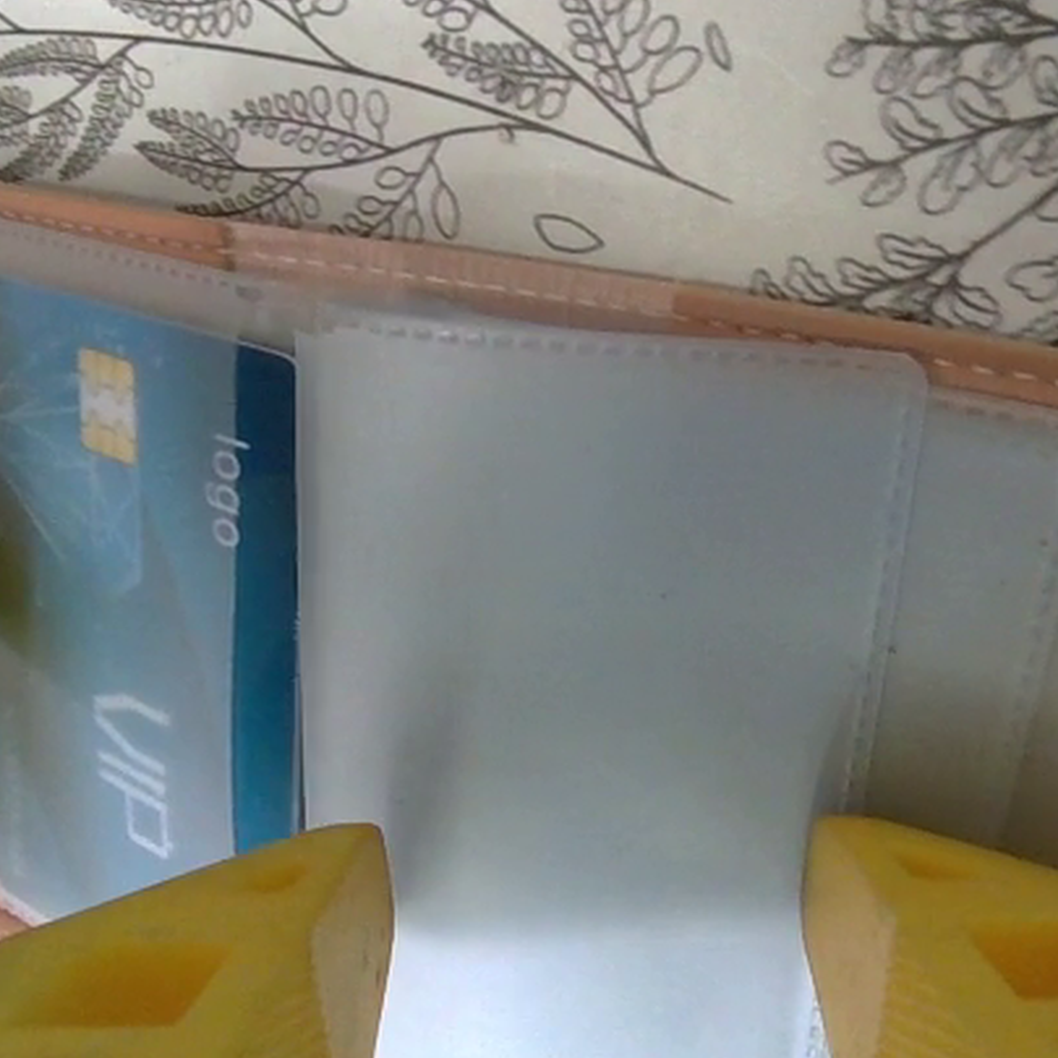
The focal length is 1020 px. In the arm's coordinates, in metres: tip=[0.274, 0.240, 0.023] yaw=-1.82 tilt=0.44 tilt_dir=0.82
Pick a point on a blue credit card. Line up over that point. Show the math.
Blue credit card: pixel (121, 442)
Going straight down, the gripper lands at: (613, 855)
Error right in the picture ≈ -0.054 m
Error up in the picture ≈ 0.037 m
Picture right, in the arm's axes = (cos(yaw), sin(yaw)) = (cos(-1.82), sin(-1.82)) = (-0.247, -0.969)
Picture up, in the arm's axes = (-sin(yaw), cos(yaw)) = (0.969, -0.247)
Move = error right · picture right + error up · picture up = -0.054 · (-0.247, -0.969) + 0.037 · (0.969, -0.247) = (0.049, 0.043) m
Target = tip + move = (0.274, 0.240) + (0.049, 0.043) = (0.323, 0.283) m
Distance to move = √(0.049² + 0.043²) = 0.065 m
Lined up before moving (within 0.02 m)? 0.065 ≥ 0.02, so no
